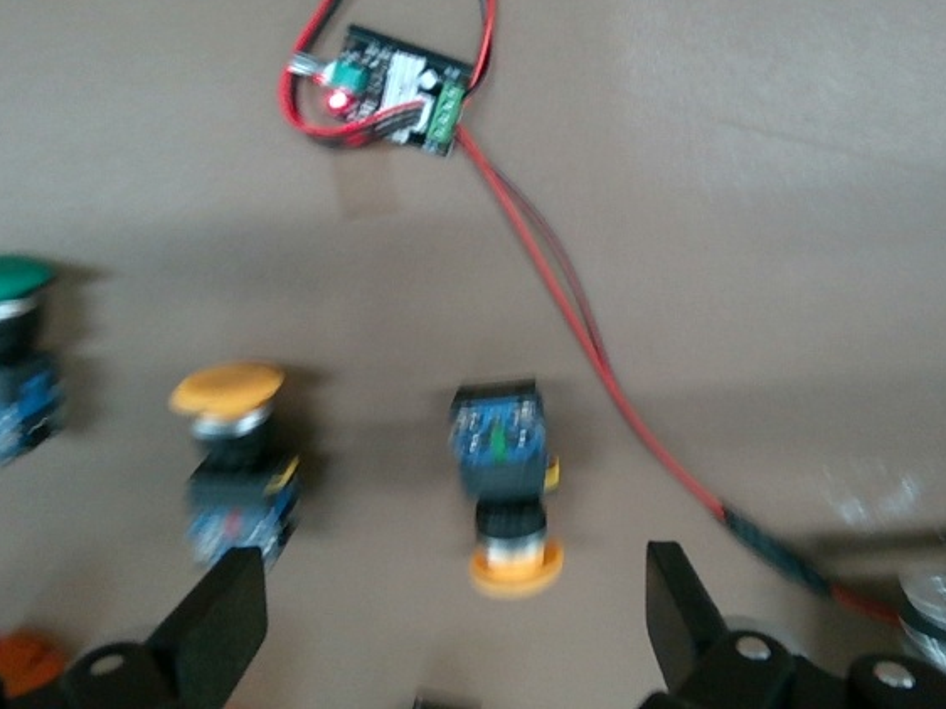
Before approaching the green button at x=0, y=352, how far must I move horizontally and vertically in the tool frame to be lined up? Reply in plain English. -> In gripper coordinates, pointing the fingers straight at the green button at x=0, y=352 calls for a shift of 0.185 m to the left and 0.038 m up.
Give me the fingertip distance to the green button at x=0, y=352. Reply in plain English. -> Straight-line range from the fingertips to the green button at x=0, y=352: 0.210 m.
